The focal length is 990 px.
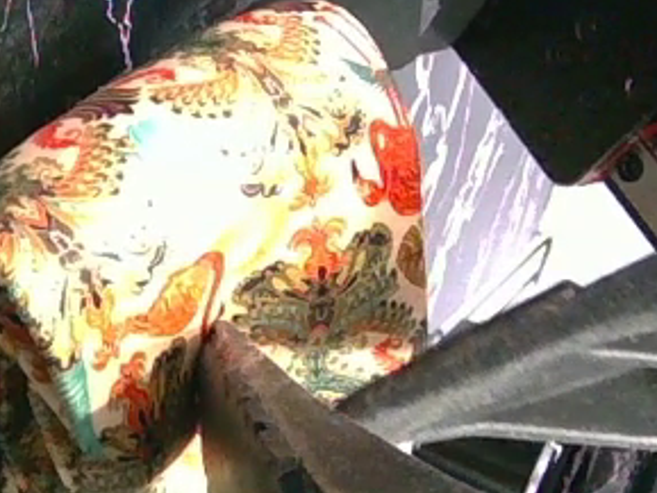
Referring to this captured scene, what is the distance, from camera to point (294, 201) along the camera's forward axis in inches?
5.55

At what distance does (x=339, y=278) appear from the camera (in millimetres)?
153

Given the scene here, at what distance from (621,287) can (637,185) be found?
0.209 ft

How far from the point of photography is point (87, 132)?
0.123 meters

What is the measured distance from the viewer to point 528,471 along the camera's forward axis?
0.470 m

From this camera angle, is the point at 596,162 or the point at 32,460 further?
the point at 596,162

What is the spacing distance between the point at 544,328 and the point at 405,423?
23mm

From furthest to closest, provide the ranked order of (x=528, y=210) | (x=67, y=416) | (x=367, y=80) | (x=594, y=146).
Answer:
(x=528, y=210) > (x=594, y=146) > (x=367, y=80) > (x=67, y=416)

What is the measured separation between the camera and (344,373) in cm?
16.2

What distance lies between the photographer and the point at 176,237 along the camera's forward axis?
0.407 feet

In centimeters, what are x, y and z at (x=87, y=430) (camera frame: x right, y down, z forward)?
(-2.9, 2.2, 11.7)

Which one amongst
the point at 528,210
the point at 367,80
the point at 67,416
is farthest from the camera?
the point at 528,210

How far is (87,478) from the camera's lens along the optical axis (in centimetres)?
12.0

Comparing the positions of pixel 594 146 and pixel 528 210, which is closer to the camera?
pixel 594 146

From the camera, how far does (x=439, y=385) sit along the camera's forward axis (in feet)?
0.467

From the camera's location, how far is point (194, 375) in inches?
5.22

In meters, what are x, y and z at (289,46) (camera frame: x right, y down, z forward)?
(-0.006, -0.029, 0.146)

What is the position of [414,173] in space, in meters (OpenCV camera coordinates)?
(0.012, -0.011, 0.159)

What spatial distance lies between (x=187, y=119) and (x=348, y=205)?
0.103 feet

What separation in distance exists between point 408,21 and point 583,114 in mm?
38

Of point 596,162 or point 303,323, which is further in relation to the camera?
point 596,162

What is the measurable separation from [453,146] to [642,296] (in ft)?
0.878

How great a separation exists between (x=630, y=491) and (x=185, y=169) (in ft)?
1.248
